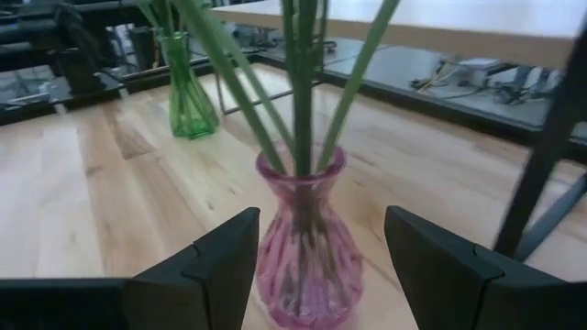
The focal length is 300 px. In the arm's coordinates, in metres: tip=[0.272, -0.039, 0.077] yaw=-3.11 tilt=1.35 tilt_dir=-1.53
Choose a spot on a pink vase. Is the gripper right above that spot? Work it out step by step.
Pink vase: at (308, 259)
Going straight down, the gripper lands at: (323, 304)
Gap right in the image: about -0.006 m
Gap up in the image: about 0.010 m
Image right, in the arm's axes = (cos(yaw), sin(yaw)) = (cos(-3.11), sin(-3.11)) = (-1.000, -0.032)
Image up, in the arm's axes = (-sin(yaw), cos(yaw)) = (0.032, -1.000)
Move = gap right * image right + gap up * image up = -0.006 * (-1.000, -0.032) + 0.010 * (0.032, -1.000) = (0.006, -0.010) m
Goal = tip + move = (0.272, -0.039) + (0.006, -0.010) = (0.278, -0.049) m
Length of the move = sqrt(0.006^2 + (-0.010)^2) = 0.012 m
Lined up (within 0.02 m)? 0.012 < 0.02, so yes
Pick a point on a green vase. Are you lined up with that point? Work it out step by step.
Green vase: at (193, 114)
Going straight down, the gripper lands at: (323, 304)
Gap right in the image: about -0.151 m
Gap up in the image: about 0.291 m
Image right, in the arm's axes = (cos(yaw), sin(yaw)) = (cos(-3.11), sin(-3.11)) = (-1.000, -0.032)
Image up, in the arm's axes = (-sin(yaw), cos(yaw)) = (0.032, -1.000)
Move = gap right * image right + gap up * image up = -0.151 * (-1.000, -0.032) + 0.291 * (0.032, -1.000) = (0.160, -0.286) m
Goal = tip + move = (0.272, -0.039) + (0.160, -0.286) = (0.432, -0.325) m
Length of the move = sqrt(0.160^2 + (-0.286)^2) = 0.328 m
Lined up (within 0.02 m)? 0.328 >= 0.02, so no
